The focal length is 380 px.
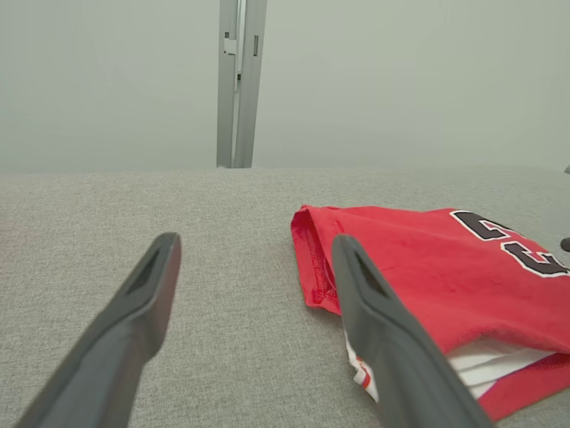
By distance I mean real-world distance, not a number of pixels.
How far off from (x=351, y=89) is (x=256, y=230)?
0.566m

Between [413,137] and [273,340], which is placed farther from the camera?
[413,137]

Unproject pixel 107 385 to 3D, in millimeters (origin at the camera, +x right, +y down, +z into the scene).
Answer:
(-30, 29, 61)

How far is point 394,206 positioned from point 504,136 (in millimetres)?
747

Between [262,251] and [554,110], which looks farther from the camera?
[554,110]

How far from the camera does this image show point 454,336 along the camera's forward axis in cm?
21.6

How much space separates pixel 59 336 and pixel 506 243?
1.117 ft

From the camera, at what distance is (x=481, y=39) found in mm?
855

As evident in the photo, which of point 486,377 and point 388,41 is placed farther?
point 388,41

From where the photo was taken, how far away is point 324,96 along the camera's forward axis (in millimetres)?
805

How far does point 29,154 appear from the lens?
26.78 inches

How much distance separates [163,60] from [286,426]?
0.661m

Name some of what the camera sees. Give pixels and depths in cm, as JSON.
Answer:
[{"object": "garment", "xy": [445, 284], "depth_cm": 27.2}]

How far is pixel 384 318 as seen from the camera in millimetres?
82

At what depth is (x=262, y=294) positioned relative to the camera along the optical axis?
277 mm

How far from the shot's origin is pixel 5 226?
310 mm

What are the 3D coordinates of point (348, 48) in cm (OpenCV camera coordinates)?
(12.5, -32.8, 77.2)

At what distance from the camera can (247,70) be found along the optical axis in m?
0.730
